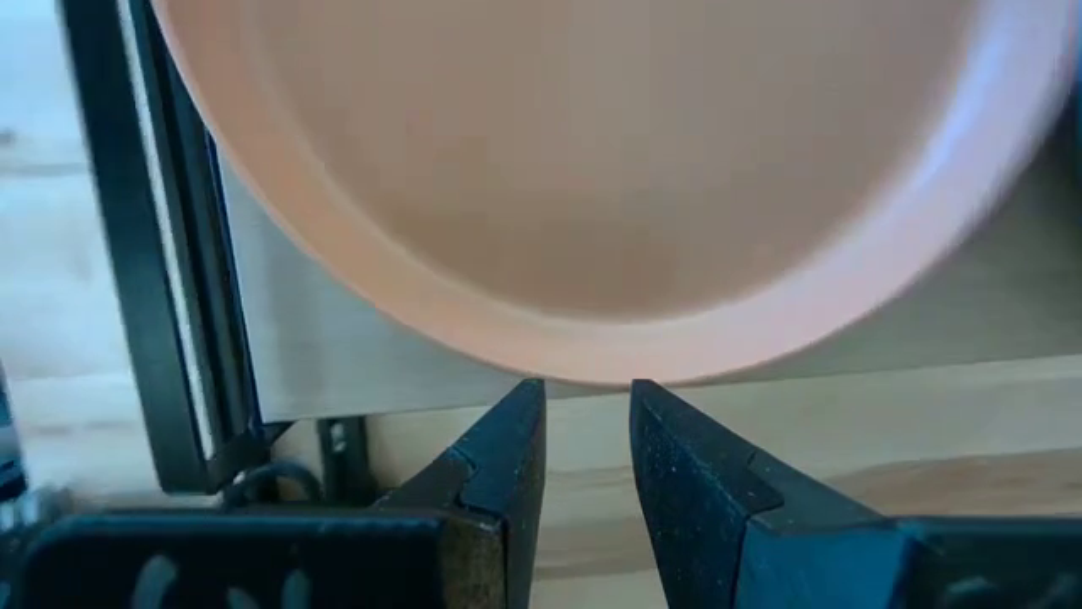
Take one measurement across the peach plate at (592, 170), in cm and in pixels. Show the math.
Actual size: about 16.2 cm
Edges: (254, 192), (1001, 192)
Apparent size = 1001 - 254 = 747 px
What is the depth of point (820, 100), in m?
0.14
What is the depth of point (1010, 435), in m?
0.32
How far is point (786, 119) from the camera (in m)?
0.14
